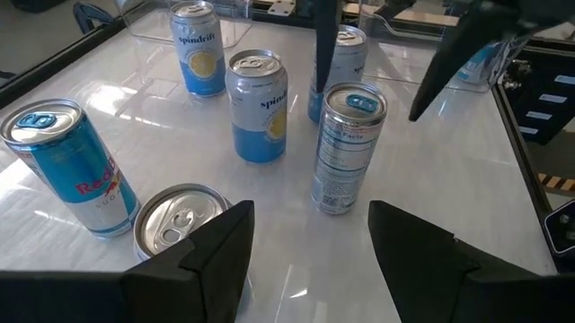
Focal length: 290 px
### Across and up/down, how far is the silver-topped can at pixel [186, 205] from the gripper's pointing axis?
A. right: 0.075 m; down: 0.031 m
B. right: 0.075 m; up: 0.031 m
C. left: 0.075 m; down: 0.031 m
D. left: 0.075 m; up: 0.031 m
C. left: 0.075 m; down: 0.031 m

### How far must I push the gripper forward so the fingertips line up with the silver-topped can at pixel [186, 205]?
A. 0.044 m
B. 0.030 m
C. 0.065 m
C. 0.065 m

